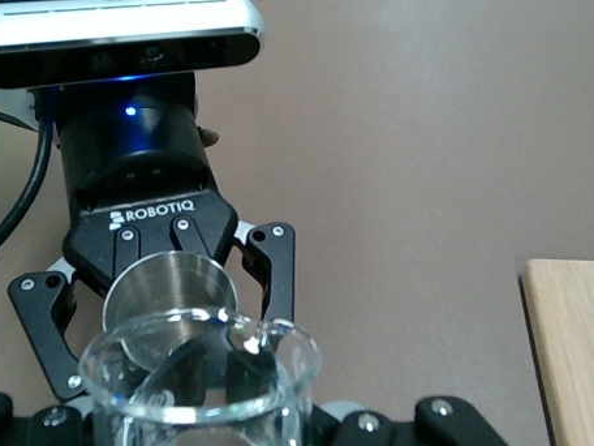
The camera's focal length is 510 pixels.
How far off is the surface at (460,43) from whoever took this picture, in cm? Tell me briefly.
49.1 centimeters, roughly.

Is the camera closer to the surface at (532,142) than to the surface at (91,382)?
no

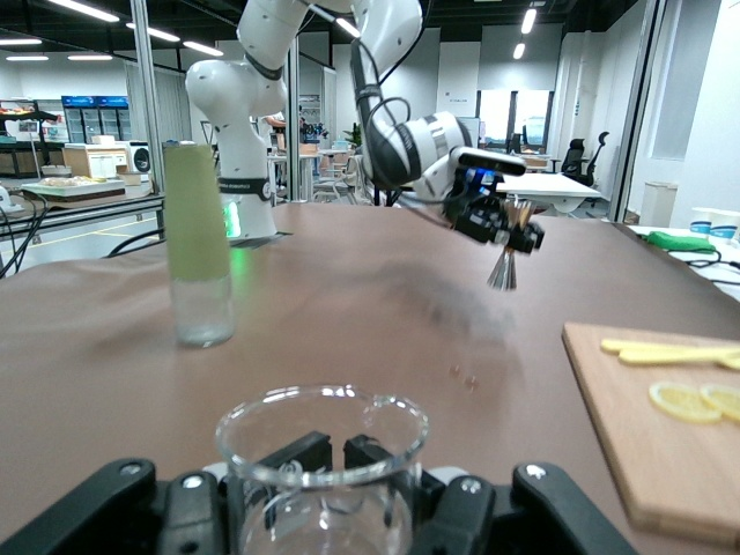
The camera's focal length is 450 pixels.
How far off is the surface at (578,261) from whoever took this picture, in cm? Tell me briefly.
99.0 centimeters, roughly.

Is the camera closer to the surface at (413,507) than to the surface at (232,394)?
yes

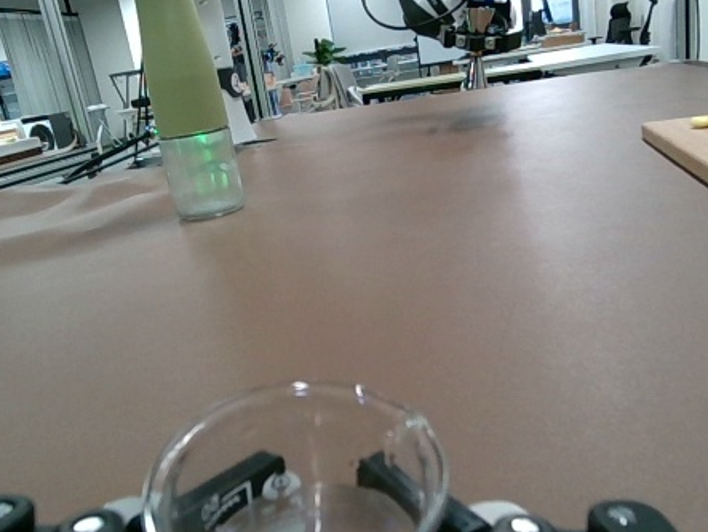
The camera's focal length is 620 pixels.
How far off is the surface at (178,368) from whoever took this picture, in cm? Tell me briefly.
30.1 centimeters, roughly.

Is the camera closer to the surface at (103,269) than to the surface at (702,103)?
yes

